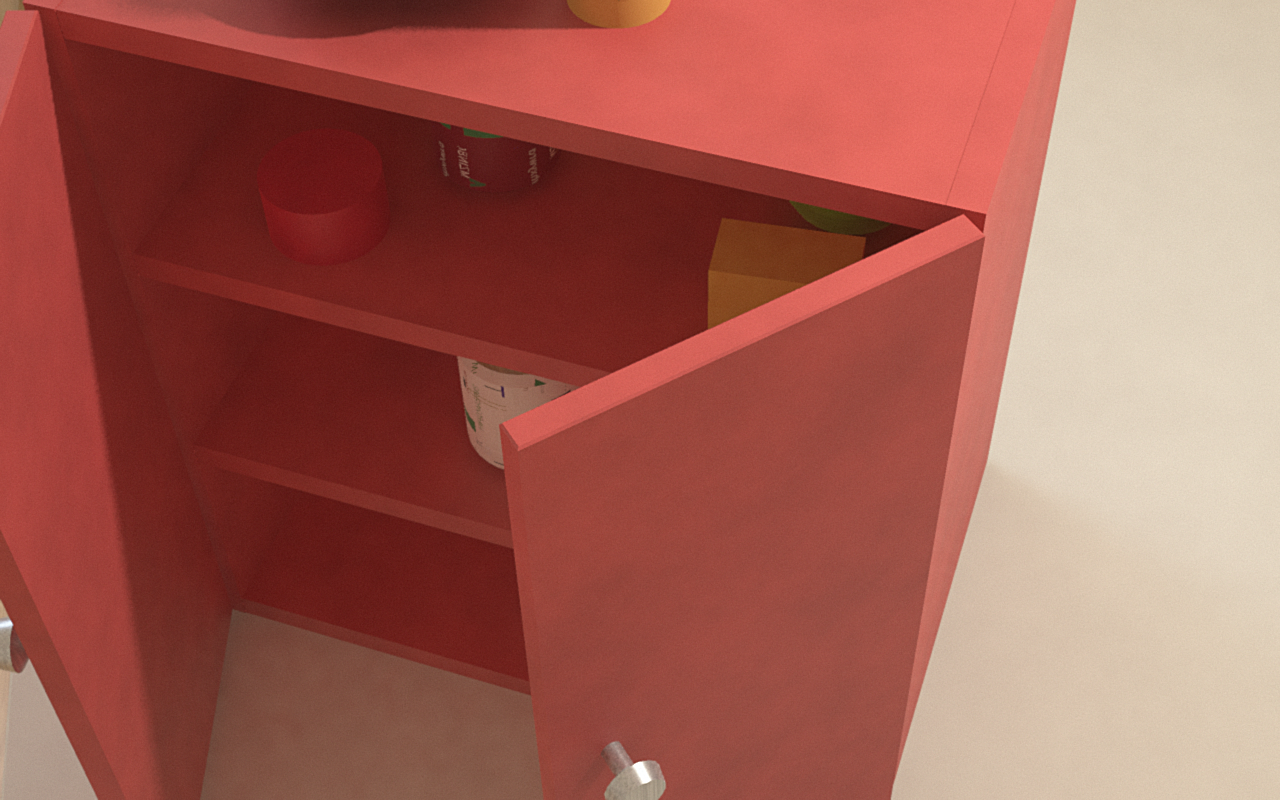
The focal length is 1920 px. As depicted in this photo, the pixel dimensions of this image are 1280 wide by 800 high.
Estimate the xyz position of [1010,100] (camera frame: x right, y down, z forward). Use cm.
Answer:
(15.0, -12.1, 77.8)

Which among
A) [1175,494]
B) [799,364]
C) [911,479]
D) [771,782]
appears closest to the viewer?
[799,364]

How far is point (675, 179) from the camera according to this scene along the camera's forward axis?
3.179 ft

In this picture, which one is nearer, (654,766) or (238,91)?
(654,766)

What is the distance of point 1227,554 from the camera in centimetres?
119.9

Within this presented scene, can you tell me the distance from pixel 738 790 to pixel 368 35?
41.1 centimetres

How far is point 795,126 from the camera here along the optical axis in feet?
2.529

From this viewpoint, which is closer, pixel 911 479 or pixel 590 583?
pixel 590 583

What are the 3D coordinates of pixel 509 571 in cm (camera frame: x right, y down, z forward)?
(-8.0, 10.5, 118.2)

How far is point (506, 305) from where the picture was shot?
0.916m

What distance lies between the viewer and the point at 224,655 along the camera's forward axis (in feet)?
3.809

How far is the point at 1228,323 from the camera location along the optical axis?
52.08 inches

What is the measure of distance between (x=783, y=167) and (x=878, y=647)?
10.99 inches

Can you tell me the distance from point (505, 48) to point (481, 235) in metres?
0.157

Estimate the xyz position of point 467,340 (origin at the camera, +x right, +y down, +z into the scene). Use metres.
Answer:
(-0.081, -0.028, 0.905)

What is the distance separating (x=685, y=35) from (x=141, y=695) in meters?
0.444

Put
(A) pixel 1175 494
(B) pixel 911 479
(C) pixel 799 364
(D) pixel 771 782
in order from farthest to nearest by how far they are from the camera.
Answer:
(A) pixel 1175 494
(D) pixel 771 782
(B) pixel 911 479
(C) pixel 799 364

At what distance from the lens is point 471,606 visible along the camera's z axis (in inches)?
45.90

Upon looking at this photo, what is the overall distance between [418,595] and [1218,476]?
517 millimetres

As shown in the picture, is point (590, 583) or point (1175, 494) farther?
point (1175, 494)

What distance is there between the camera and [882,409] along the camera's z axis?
0.778 meters

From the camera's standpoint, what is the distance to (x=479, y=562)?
118.7cm

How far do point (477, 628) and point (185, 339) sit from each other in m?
0.261
